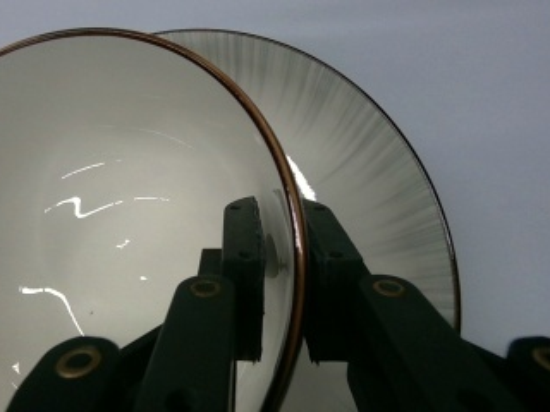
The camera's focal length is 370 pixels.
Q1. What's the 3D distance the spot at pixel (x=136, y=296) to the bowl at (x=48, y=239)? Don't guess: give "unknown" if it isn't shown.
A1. Roughly 3.9 cm.

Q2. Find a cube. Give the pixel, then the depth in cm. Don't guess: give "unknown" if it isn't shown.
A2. unknown

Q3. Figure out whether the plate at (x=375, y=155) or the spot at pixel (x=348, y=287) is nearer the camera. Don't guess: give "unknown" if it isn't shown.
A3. The nearer one is the spot at pixel (x=348, y=287).

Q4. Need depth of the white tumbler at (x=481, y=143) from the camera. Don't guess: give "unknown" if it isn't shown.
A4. unknown

